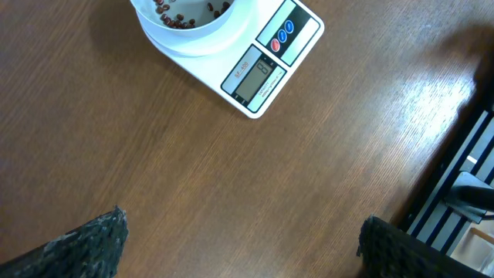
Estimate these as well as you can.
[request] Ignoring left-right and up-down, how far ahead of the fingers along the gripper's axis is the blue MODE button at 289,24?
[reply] ~0.271 m.
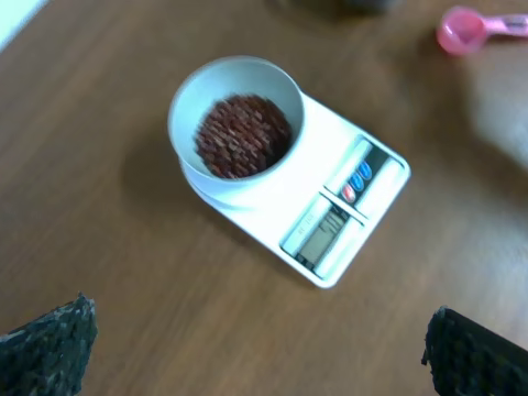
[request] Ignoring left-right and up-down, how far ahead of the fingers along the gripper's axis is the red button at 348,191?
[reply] ~0.249 m.
